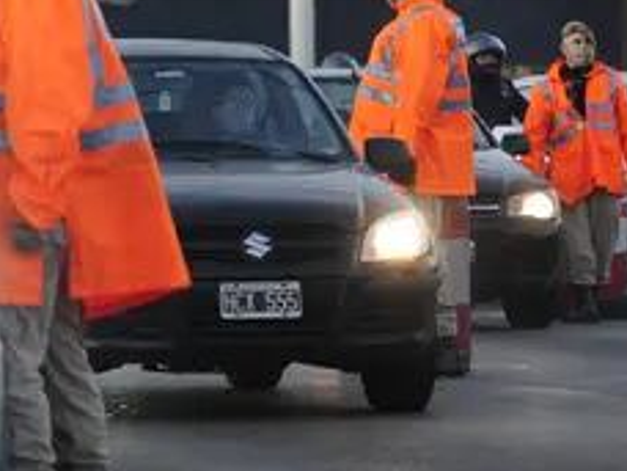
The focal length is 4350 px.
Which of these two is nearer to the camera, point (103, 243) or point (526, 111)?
point (103, 243)

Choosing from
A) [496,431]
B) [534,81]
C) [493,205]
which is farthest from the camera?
[534,81]

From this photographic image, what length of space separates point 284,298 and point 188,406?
156 cm

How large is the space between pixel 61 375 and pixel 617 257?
16.7 metres

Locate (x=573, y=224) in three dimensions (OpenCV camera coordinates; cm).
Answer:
(159, -7, 2660)

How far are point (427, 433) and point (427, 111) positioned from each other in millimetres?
3429

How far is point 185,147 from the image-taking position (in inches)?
669

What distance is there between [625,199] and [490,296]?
120 inches

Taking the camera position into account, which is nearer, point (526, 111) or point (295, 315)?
point (295, 315)

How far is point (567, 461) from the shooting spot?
1411 cm

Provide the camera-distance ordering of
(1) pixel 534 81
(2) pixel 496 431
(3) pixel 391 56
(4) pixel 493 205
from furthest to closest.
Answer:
(1) pixel 534 81
(4) pixel 493 205
(3) pixel 391 56
(2) pixel 496 431

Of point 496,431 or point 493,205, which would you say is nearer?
point 496,431

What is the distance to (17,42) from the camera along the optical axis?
34.3 feet

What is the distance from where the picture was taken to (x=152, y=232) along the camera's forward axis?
10492 millimetres

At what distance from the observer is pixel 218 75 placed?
17.5m

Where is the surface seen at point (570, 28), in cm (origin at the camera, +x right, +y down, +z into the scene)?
(161, -129, 2722)

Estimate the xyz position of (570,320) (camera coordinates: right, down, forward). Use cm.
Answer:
(158, 53, 2681)

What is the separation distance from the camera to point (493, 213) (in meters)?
25.0

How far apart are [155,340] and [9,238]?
5542mm

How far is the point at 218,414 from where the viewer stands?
16.8m

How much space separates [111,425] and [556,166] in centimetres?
1086

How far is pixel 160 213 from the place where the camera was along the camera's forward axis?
414 inches

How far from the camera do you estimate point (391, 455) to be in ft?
47.3
